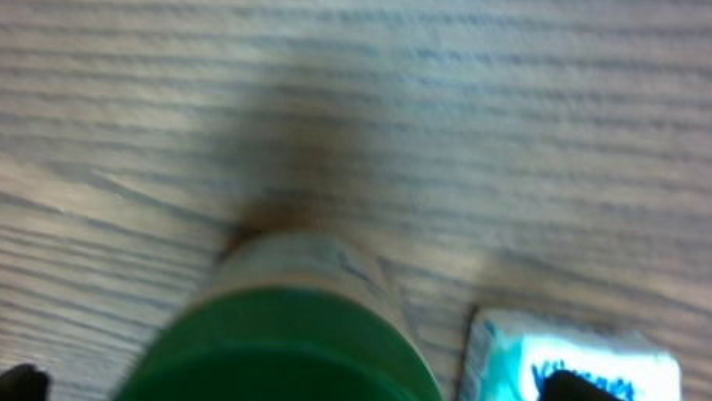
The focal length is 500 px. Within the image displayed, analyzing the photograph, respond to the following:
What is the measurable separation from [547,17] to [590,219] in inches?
2.40

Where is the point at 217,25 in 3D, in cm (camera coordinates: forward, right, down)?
(14.6, -4.1, -5.2)

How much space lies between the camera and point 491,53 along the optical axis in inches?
5.95

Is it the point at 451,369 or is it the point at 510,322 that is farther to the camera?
the point at 451,369

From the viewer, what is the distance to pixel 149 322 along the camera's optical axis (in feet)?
0.516

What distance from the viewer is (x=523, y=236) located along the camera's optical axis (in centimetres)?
15.9

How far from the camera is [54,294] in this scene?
0.155m

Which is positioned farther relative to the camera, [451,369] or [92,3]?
[451,369]

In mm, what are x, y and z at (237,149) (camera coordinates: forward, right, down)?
(151, -36, -16)

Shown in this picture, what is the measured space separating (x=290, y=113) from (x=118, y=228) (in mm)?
66

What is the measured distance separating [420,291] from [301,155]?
0.185 ft

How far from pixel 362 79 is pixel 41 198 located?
10.8 cm

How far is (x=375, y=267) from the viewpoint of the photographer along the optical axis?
0.155 metres

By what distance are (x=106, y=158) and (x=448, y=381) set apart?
130 mm

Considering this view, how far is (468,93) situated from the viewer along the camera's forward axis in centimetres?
15.2

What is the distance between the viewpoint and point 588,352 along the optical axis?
0.455 feet

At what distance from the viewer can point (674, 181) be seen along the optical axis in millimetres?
159

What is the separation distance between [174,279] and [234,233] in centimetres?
2.5

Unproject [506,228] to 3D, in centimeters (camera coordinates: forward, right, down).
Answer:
(15.8, 4.6, 0.9)

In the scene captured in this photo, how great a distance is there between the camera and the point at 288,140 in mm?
152
